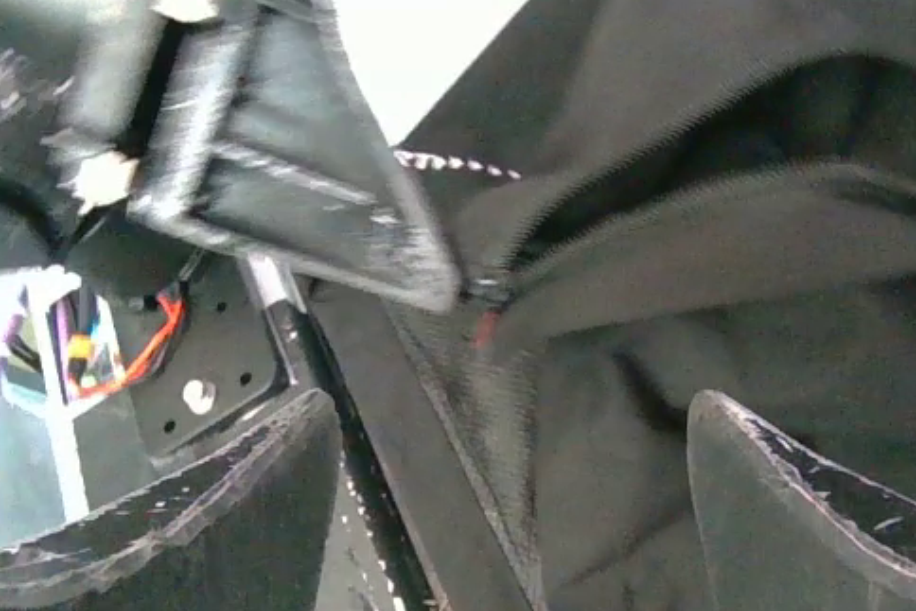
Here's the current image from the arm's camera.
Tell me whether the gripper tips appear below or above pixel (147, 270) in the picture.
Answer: below
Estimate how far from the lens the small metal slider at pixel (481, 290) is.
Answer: 0.238 m
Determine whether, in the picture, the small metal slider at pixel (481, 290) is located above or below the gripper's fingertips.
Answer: above
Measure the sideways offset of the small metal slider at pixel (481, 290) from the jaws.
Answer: left: 0.009 m
